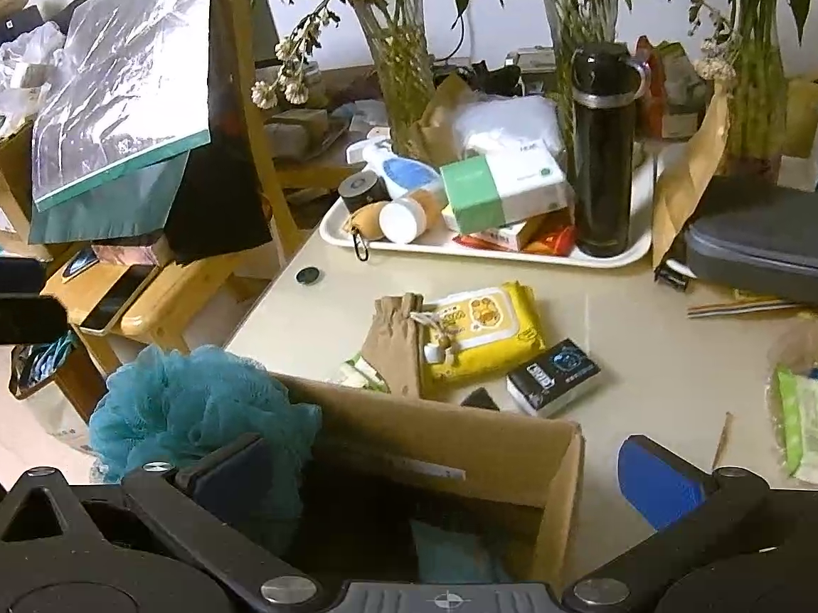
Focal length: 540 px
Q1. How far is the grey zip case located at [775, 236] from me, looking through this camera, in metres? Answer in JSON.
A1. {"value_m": 0.462}

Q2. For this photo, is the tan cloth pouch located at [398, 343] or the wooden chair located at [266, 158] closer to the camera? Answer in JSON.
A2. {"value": "tan cloth pouch"}

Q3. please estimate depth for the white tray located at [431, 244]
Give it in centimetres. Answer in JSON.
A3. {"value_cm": 66.5}

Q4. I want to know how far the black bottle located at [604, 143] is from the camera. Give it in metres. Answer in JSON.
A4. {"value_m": 0.506}

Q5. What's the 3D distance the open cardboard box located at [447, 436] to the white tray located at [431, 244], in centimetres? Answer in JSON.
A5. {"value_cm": 39.5}

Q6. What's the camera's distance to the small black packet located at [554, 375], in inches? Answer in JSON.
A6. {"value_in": 18.4}

